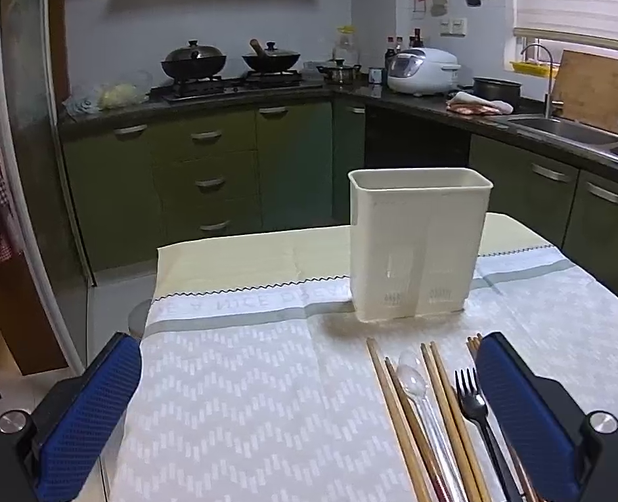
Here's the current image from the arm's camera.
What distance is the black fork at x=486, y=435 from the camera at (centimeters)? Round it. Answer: 30 cm.
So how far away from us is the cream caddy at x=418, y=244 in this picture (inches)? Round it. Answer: It's about 16 in away.
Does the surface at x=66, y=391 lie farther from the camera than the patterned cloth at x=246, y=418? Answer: no
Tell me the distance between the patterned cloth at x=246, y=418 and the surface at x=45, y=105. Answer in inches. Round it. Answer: approx 62 in
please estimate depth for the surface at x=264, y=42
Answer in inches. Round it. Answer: Estimated at 84 in.
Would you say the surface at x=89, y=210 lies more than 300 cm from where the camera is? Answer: no
